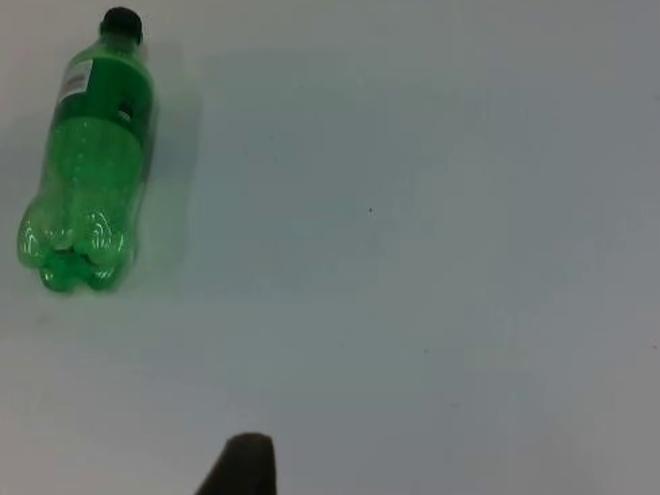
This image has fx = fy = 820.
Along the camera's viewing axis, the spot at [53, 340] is 46.8 cm out.
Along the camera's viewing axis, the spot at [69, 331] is 47.2 cm out.
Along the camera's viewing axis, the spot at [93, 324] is 47.5 cm out.
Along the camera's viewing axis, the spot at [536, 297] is 48.2 cm out.
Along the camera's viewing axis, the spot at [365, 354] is 45.8 cm out.
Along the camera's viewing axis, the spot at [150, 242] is 51.6 cm out.
